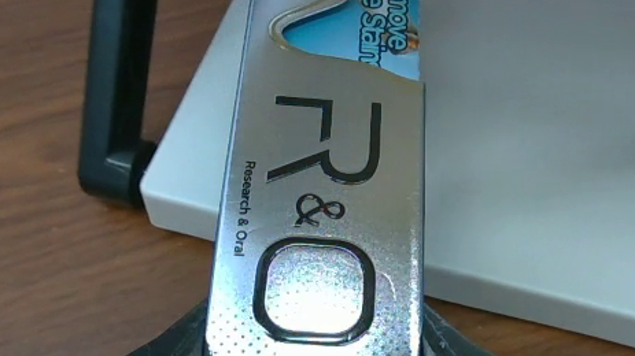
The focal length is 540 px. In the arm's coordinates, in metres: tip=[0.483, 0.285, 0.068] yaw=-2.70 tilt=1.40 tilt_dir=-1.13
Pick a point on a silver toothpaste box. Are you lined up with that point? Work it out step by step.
Silver toothpaste box: at (314, 251)
Where the gripper would land, going straight down: (313, 310)
Offset right in the image ≈ 0.001 m
Offset up in the image ≈ 0.000 m
Image right, in the arm's axes = (cos(yaw), sin(yaw)) = (cos(-2.70), sin(-2.70)) = (-0.904, -0.427)
Image up, in the arm's axes = (-sin(yaw), cos(yaw)) = (0.427, -0.904)
Move = offset right × image right + offset up × image up = 0.001 × (-0.904, -0.427) + 0.000 × (0.427, -0.904) = (-0.001, 0.000) m
Target = tip + move = (0.483, 0.285) + (-0.001, 0.000) = (0.482, 0.285) m
Distance to move = √((-0.001)² + 0.000²) = 0.001 m
Lined up (within 0.02 m)? 0.001 < 0.02, so yes
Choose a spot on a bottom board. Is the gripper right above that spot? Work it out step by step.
Bottom board: at (580, 114)
Where the gripper would land, going straight down: (313, 310)
Offset right in the image ≈ 0.103 m
Offset up in the image ≈ 0.089 m
Image right, in the arm's axes = (cos(yaw), sin(yaw)) = (cos(-2.70), sin(-2.70)) = (-0.904, -0.427)
Image up, in the arm's axes = (-sin(yaw), cos(yaw)) = (0.427, -0.904)
Move = offset right × image right + offset up × image up = 0.103 × (-0.904, -0.427) + 0.089 × (0.427, -0.904) = (-0.055, -0.124) m
Target = tip + move = (0.483, 0.285) + (-0.055, -0.124) = (0.428, 0.161) m
Distance to move = √((-0.055)² + (-0.124)²) = 0.136 m
Lined up (within 0.02 m)? 0.136 ≥ 0.02, so no
